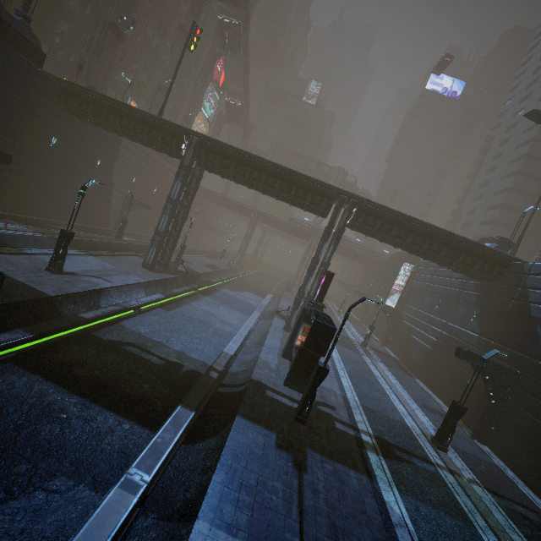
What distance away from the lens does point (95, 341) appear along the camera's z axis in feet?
40.8

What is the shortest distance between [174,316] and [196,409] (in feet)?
33.9

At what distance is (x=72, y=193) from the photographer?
28.6 meters

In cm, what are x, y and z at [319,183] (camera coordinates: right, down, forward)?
(382, -688, 2128)

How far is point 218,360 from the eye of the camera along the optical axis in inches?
547

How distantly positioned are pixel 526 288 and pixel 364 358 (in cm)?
1268

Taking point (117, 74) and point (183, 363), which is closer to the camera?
point (183, 363)

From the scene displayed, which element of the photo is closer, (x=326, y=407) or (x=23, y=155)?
(x=326, y=407)

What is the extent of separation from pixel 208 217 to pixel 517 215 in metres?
62.5

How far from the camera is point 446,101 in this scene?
7588 cm

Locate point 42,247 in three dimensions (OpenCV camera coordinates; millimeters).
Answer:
(-15567, -1589, 18484)

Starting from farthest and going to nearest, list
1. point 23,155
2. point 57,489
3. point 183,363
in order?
point 23,155 > point 183,363 > point 57,489

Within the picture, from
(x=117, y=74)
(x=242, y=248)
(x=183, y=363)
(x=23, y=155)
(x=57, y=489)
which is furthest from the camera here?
(x=242, y=248)

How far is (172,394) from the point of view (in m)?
11.1

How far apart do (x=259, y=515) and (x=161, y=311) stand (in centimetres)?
1480

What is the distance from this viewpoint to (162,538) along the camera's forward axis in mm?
5902

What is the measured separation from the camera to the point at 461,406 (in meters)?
13.2

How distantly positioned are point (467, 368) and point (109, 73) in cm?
4687

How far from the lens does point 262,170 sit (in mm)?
21703

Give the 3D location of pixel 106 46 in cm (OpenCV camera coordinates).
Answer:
(-1838, -2509, 3023)

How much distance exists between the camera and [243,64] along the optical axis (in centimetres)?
5044

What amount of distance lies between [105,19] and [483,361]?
2067 inches

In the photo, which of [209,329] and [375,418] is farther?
[209,329]
